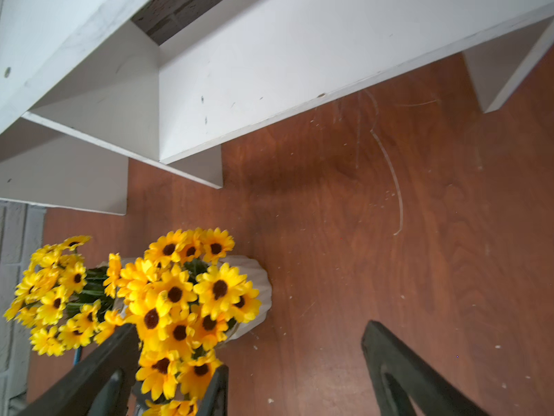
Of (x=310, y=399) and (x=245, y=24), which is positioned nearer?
(x=245, y=24)

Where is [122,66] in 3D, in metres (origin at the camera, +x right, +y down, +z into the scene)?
(-0.162, -0.137, 0.226)

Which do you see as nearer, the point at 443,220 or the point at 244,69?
the point at 244,69

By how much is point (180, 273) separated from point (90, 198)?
1.112ft

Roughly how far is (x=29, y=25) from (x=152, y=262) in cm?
17.4

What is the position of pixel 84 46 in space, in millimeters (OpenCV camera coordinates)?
(-101, -79, 112)

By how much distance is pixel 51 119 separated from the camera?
16.2 cm

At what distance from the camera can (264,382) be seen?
0.957 feet

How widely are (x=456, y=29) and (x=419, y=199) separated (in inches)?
5.64

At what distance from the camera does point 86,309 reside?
27.1 centimetres

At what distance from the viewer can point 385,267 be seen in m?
0.260

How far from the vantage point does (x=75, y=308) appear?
271 millimetres

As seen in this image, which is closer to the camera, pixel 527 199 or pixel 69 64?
pixel 69 64

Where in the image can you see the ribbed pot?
(258,284)

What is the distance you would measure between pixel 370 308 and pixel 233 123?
22.8cm

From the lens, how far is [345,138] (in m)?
0.294

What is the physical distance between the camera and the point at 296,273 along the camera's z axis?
29.4cm

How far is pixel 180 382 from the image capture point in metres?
0.170
